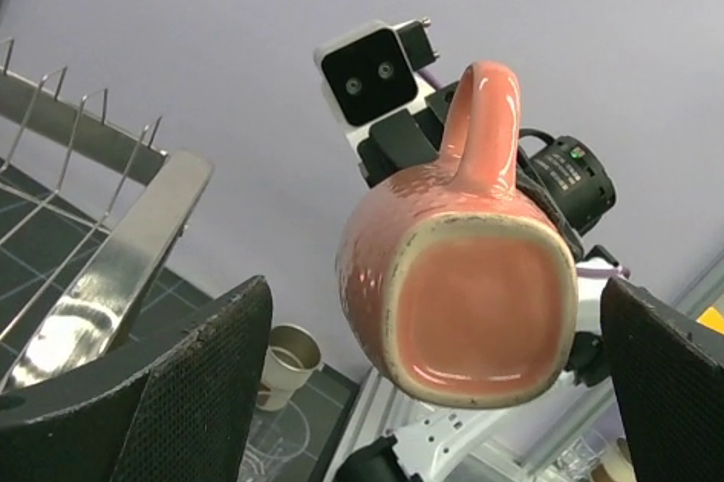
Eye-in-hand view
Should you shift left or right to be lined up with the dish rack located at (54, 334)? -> Left, I think.
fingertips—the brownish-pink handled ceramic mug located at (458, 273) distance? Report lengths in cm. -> Distance is 2.3 cm.
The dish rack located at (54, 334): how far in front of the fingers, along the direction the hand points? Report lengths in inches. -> About 0.5 in along the axis.
